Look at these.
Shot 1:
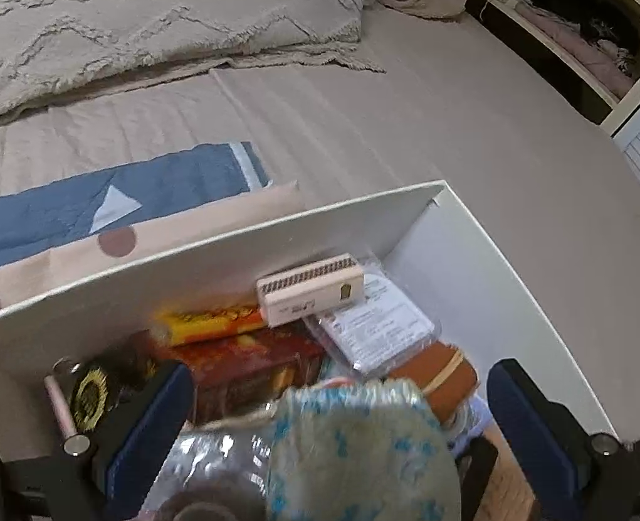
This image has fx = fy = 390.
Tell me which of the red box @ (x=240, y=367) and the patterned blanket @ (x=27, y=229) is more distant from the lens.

The patterned blanket

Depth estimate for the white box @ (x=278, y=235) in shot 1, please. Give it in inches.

6.9 inches

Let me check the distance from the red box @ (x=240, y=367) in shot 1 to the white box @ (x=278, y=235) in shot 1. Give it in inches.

2.5 inches

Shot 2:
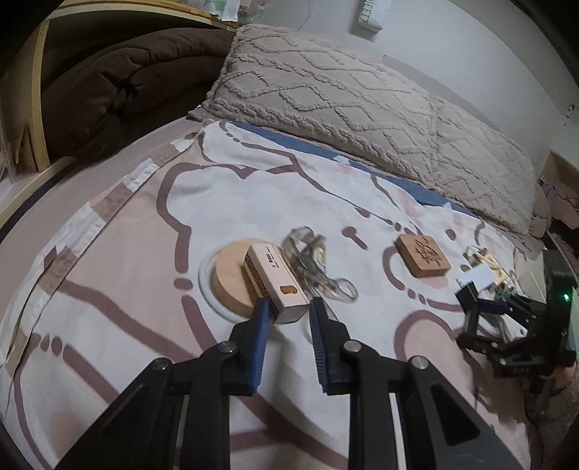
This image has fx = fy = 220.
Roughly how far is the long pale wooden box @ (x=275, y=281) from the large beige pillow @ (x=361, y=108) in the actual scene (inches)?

20.9 inches

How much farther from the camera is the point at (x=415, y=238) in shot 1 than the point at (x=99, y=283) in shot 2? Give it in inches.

5.9 inches

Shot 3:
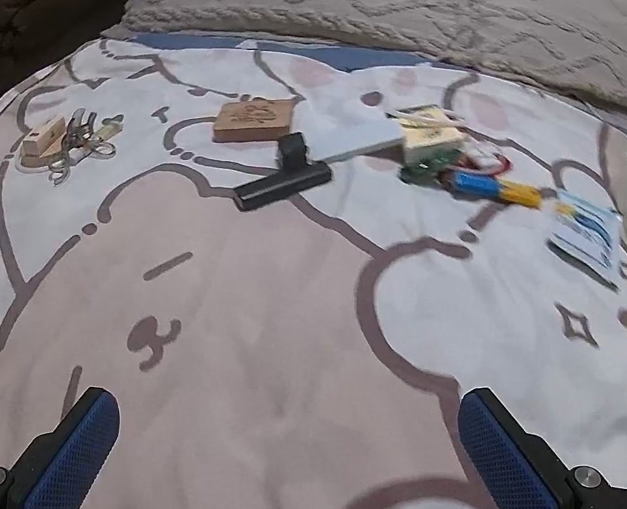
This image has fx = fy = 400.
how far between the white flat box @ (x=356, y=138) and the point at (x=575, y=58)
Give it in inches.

19.7 inches

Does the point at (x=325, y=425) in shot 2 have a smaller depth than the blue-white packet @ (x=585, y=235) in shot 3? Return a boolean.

True

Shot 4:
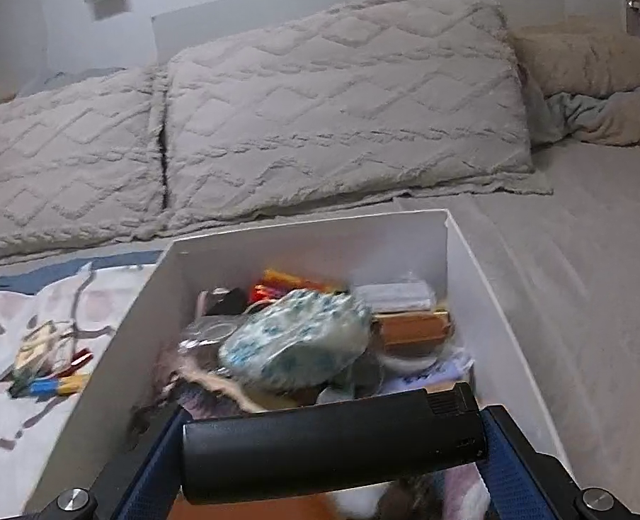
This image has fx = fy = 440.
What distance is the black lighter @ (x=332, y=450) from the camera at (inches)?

3.8 inches

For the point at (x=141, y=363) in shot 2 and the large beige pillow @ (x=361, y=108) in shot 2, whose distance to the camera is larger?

The large beige pillow @ (x=361, y=108) in shot 2

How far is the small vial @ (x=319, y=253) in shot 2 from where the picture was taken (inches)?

8.4 inches

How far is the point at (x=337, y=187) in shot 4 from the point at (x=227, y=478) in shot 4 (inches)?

24.8 inches

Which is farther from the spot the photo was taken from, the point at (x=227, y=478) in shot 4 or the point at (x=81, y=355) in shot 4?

The point at (x=81, y=355) in shot 4

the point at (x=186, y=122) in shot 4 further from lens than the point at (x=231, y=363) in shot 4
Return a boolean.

True

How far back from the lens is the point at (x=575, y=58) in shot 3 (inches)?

20.1 inches

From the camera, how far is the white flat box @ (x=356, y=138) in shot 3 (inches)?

13.3 inches

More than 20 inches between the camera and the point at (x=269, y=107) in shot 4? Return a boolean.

True

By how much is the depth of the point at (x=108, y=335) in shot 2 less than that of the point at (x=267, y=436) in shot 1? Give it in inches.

2.3 inches

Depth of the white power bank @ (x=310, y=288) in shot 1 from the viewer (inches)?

7.8 inches

